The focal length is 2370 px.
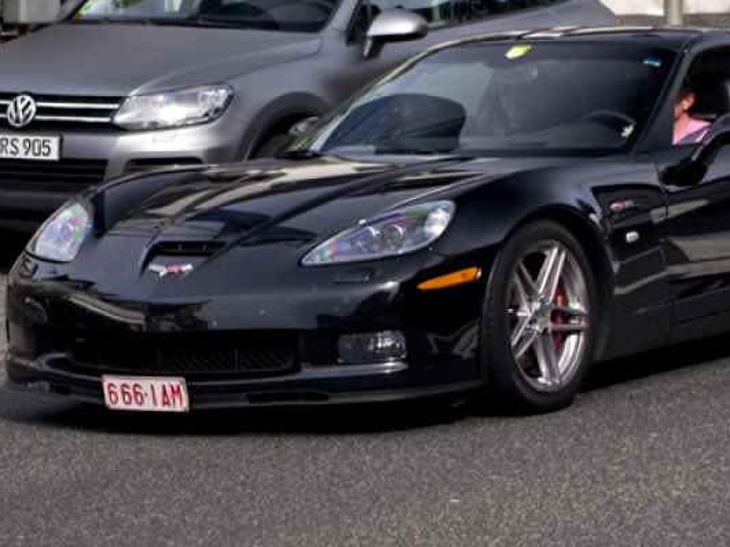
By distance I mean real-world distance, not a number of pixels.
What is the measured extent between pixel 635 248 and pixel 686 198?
0.37 meters

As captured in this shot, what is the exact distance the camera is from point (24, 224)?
1163 centimetres

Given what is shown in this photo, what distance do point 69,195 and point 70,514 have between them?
16.4 ft

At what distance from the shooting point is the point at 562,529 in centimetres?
618

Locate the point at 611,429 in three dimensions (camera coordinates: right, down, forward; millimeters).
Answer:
(784, 497, 7550)

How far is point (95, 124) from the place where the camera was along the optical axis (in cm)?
1145

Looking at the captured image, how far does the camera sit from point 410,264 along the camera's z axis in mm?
7380

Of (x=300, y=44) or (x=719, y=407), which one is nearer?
(x=719, y=407)

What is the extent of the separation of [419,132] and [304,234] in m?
1.28

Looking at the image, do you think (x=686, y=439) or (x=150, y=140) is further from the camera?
(x=150, y=140)

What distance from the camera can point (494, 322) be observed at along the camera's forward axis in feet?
24.6

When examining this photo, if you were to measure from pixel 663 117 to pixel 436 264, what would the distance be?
1483 mm

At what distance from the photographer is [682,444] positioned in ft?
23.8

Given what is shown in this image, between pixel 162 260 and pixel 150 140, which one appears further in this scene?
pixel 150 140

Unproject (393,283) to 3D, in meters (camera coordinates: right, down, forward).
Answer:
(0.09, 0.03, 7.32)

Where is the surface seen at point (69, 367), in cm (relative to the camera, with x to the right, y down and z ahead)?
(-96, 31, 774)

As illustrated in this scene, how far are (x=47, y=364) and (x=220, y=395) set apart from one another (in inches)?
27.8

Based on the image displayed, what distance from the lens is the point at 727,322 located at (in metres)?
8.48

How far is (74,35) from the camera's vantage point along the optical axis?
41.2 feet

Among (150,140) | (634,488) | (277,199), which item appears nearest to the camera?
(634,488)

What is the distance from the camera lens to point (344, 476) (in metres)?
6.95

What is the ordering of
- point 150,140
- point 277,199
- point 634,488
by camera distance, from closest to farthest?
point 634,488
point 277,199
point 150,140

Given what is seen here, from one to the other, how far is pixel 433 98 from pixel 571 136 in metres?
0.66
